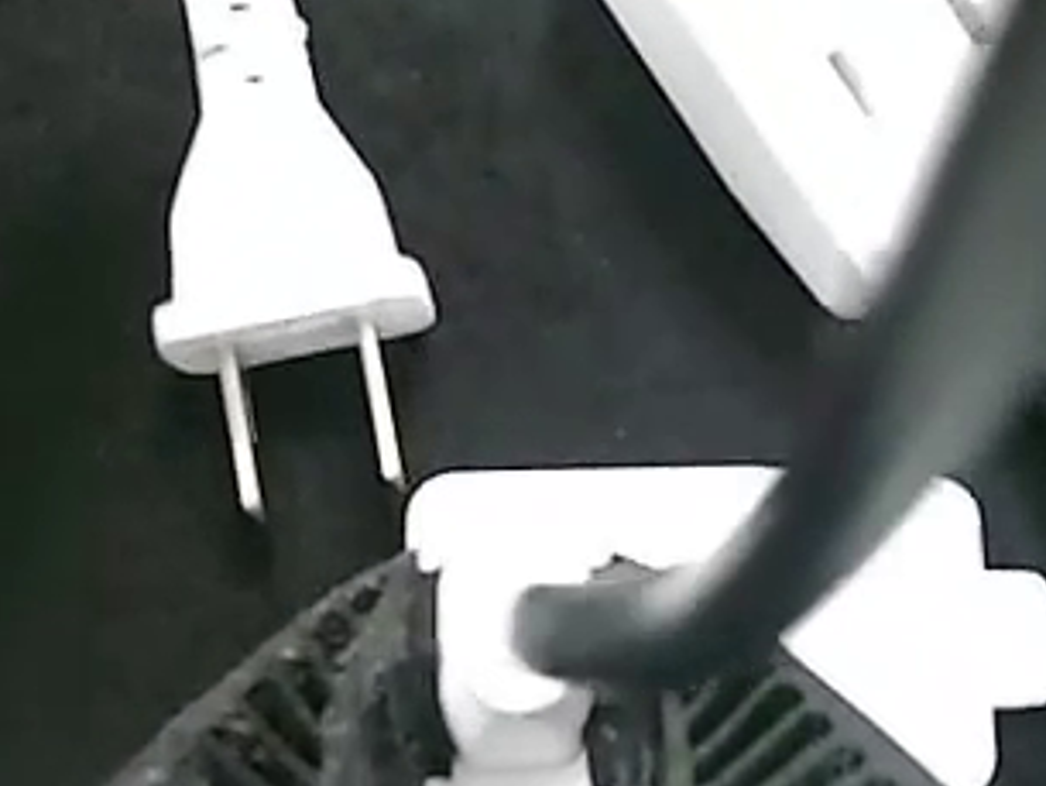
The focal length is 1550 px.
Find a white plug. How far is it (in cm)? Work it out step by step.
Pixel: (286, 262)
Edge pixels: (172, 272), (374, 179)
Apparent size = √((374 - 172)² + (272 - 179)²) = 222 px
True size ≈ 1.8 cm
Depth = focal length · true size / apparent size = 1550 · 1.8 / 222 = 12.6 cm
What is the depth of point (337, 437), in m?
0.137
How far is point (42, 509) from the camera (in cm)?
13.5
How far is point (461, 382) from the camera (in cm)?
13.8
